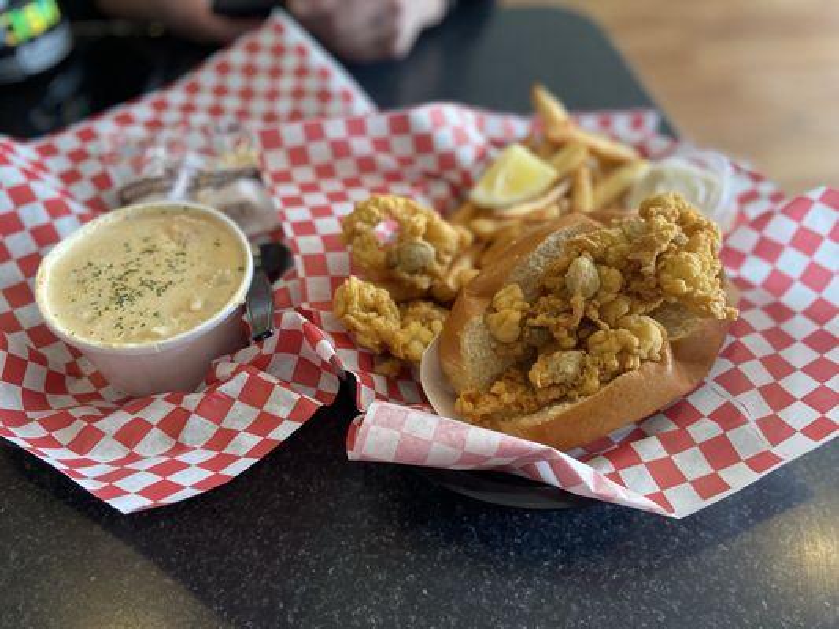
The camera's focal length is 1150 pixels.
Could you work out the distance between the lemon wedge seen at 513,178 and the toasted hot dog bun seen at 609,398?
A: 13.2 inches
B: 7.8 inches

B

The toasted hot dog bun seen at 609,398 is how far from the camera?
A: 11.4 inches
B: 35.1 inches
C: 6.5 inches
D: 20.0 inches

D

How far is the french fry seen at 594,143 located from point 104,93?
A: 13.2 inches
B: 24.0 inches

A

